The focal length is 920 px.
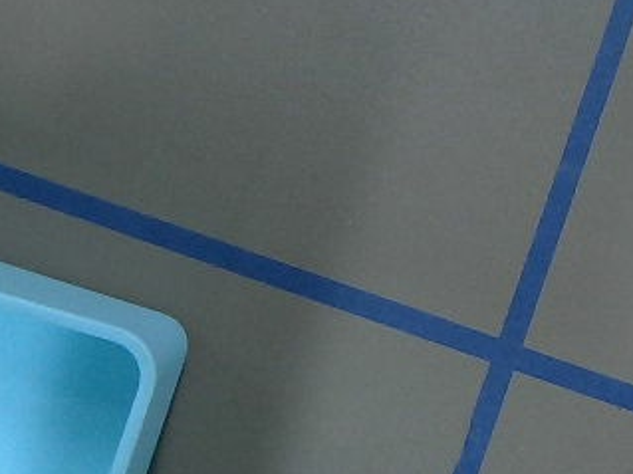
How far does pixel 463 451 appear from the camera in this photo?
369mm

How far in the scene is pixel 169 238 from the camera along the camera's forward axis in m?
0.374

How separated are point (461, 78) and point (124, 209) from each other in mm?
144

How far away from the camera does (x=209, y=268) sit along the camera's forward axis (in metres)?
0.373

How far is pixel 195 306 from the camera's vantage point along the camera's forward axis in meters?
0.374

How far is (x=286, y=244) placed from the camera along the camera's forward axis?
371 millimetres

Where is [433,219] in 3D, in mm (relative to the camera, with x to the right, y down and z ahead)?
(47, -7, 367)

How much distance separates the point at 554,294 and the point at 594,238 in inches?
1.09

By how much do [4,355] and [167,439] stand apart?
0.071m

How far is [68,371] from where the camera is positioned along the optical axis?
14.85 inches

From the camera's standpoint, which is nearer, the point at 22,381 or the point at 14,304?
the point at 14,304

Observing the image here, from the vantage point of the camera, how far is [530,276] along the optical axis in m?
0.365

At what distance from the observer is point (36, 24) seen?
1.230 feet

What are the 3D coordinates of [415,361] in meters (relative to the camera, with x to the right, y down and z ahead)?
(0.040, 0.050, 0.369)

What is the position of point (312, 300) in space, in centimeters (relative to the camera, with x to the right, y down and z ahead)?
(-0.1, 2.5, 37.1)

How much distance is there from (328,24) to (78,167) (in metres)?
0.114

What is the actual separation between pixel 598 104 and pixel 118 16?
0.648 feet

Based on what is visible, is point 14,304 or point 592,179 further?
point 592,179

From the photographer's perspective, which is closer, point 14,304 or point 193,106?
point 14,304

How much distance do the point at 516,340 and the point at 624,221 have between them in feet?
0.213

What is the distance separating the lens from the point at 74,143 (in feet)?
1.231
